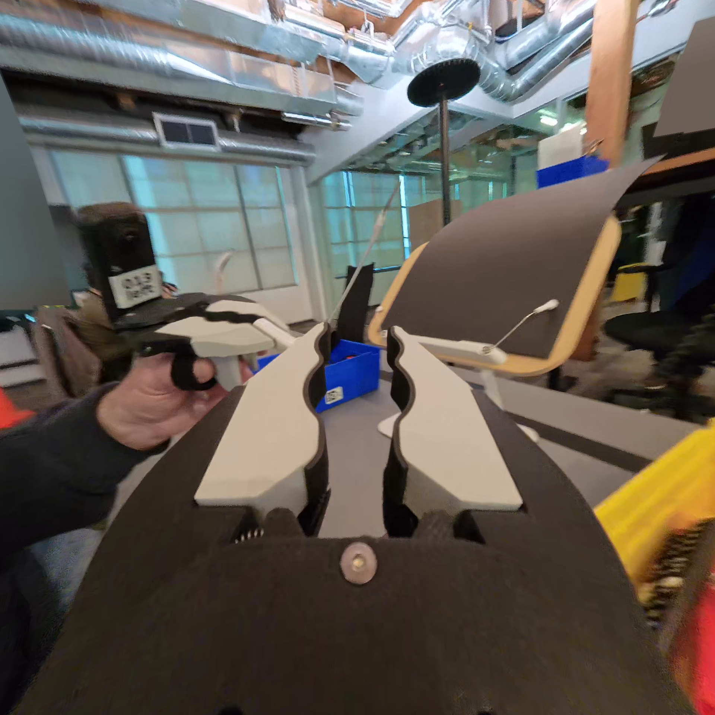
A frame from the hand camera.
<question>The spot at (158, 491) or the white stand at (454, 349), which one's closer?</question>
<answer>spot at (158, 491)</answer>
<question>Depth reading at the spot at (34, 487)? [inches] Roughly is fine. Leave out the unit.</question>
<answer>11</answer>
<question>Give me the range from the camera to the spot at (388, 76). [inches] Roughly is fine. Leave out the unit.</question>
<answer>122</answer>
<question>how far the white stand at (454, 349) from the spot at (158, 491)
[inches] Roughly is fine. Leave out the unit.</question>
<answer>15</answer>
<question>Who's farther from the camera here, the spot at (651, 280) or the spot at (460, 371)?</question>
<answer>spot at (651, 280)</answer>
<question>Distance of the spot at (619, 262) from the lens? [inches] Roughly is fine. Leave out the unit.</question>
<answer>192</answer>
